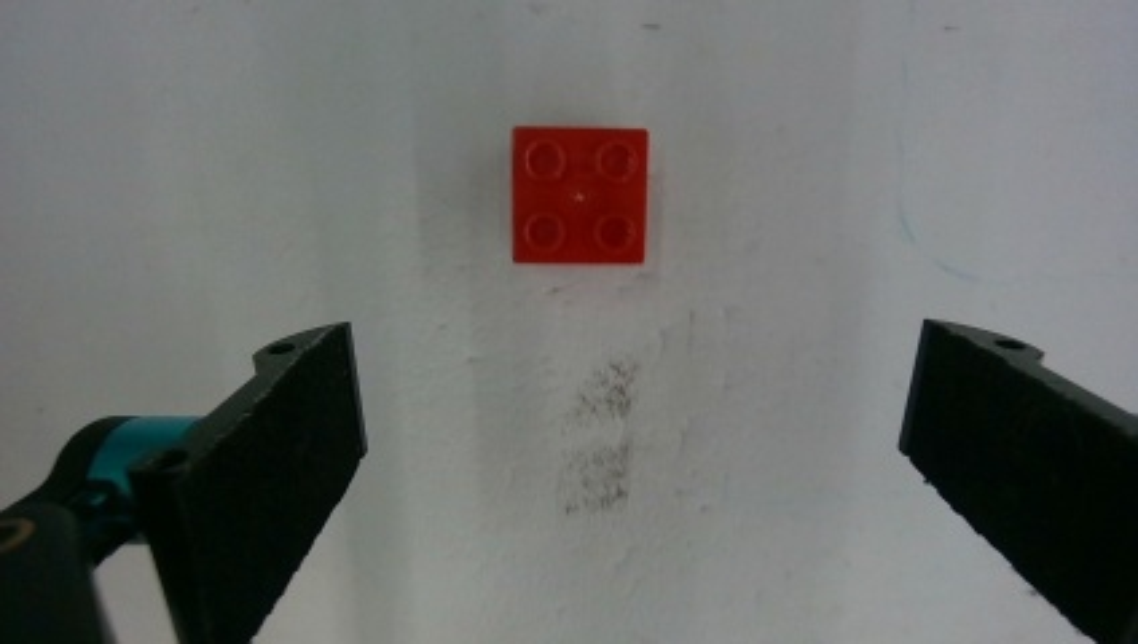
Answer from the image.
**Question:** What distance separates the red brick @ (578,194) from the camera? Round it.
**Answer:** Its depth is about 13 cm.

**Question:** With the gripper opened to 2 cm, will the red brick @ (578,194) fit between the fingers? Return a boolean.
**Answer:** False

